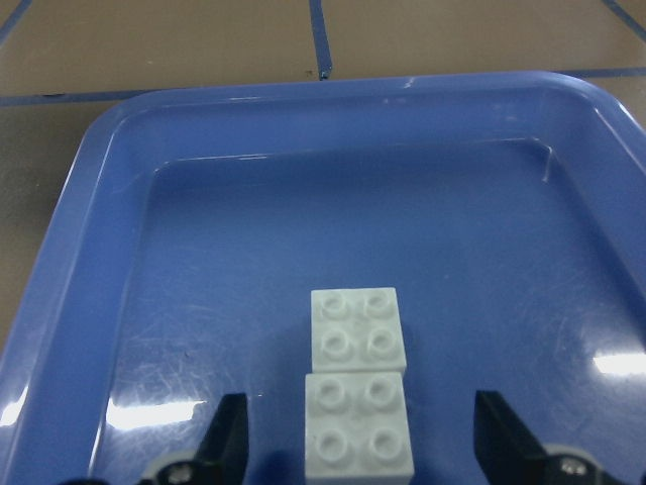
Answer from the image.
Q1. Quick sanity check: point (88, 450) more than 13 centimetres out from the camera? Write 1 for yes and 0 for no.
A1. 1

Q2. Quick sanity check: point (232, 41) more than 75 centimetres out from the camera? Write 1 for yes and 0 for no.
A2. 0

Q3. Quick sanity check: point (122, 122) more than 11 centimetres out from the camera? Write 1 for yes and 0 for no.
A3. 1

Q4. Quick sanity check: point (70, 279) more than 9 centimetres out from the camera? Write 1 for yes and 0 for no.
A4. 1

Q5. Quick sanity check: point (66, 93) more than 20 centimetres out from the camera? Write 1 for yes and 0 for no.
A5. 1

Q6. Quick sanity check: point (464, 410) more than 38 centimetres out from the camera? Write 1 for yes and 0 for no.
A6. 0

